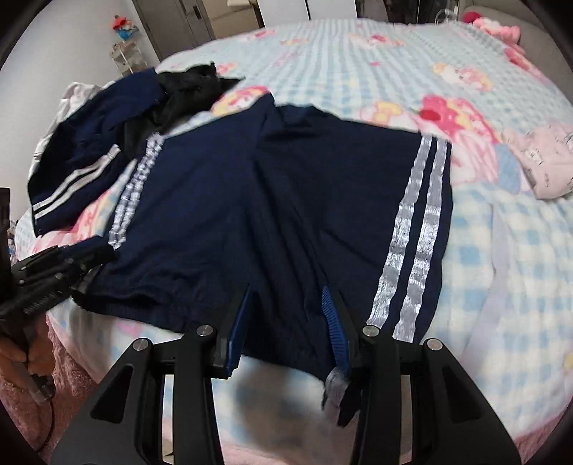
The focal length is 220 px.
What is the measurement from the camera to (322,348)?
10.6cm

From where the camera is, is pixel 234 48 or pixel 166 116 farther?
pixel 234 48

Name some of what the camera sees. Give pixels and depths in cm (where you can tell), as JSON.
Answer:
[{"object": "checked cartoon sheet", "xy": [394, 54]}, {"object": "shorts", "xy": [269, 200], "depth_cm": 16.7}]

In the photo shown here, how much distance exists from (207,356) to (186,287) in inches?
3.62

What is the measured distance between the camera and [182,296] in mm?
143

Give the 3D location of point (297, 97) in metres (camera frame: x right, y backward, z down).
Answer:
(0.019, -0.281, -0.201)

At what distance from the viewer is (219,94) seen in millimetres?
355

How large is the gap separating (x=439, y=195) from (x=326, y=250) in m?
0.097

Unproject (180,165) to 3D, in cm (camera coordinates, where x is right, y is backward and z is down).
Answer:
(-12.1, -22.6, -7.8)

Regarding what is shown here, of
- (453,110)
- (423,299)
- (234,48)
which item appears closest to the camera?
(423,299)

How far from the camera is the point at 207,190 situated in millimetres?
191

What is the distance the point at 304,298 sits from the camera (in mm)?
126

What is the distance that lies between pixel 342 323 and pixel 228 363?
1.85 inches

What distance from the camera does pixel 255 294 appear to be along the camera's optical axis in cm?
13.3

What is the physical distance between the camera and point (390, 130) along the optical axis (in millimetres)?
192

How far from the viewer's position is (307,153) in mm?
189

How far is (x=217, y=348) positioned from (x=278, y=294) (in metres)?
0.066

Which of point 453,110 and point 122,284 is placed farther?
point 453,110
